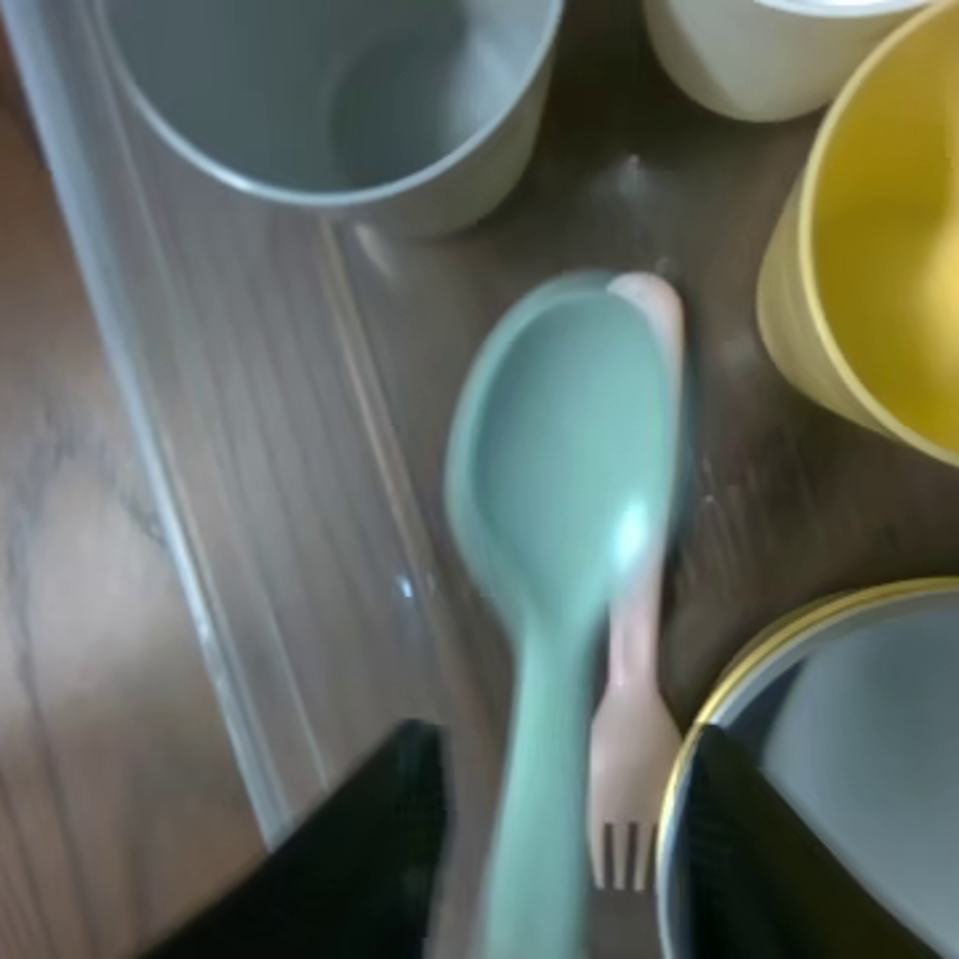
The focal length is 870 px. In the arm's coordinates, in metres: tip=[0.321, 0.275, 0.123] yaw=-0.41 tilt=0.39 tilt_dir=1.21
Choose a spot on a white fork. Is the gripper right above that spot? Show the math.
White fork: at (635, 736)
Going straight down, the gripper lands at: (568, 591)
Gap right in the picture ≈ 0.018 m
Gap up in the picture ≈ -0.036 m
Picture right, in the arm's axes = (cos(yaw), sin(yaw)) = (cos(-0.41), sin(-0.41)) = (0.917, -0.399)
Picture up, in the arm's axes = (-sin(yaw), cos(yaw)) = (0.399, 0.917)
Move = gap right × picture right + gap up × picture up = 0.018 × (0.917, -0.399) + (-0.036) × (0.399, 0.917) = (0.002, -0.040) m
Goal = tip + move = (0.321, 0.275) + (0.002, -0.040) = (0.323, 0.235) m
Distance to move = √(0.002² + (-0.040)²) = 0.040 m
Lined up (within 0.02 m)? 0.040 ≥ 0.02, so no
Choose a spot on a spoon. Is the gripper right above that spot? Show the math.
Spoon: at (566, 430)
Going straight down, the gripper lands at: (568, 591)
Gap right in the picture ≈ 0.000 m
Gap up in the picture ≈ 0.042 m
Picture right, in the arm's axes = (cos(yaw), sin(yaw)) = (cos(-0.41), sin(-0.41)) = (0.917, -0.399)
Picture up, in the arm's axes = (-sin(yaw), cos(yaw)) = (0.399, 0.917)
Move = gap right × picture right + gap up × picture up = 0.000 × (0.917, -0.399) + 0.042 × (0.399, 0.917) = (0.017, 0.039) m
Goal = tip + move = (0.321, 0.275) + (0.017, 0.039) = (0.338, 0.314) m
Distance to move = √(0.017² + 0.039²) = 0.043 m
Lined up (within 0.02 m)? 0.043 ≥ 0.02, so no
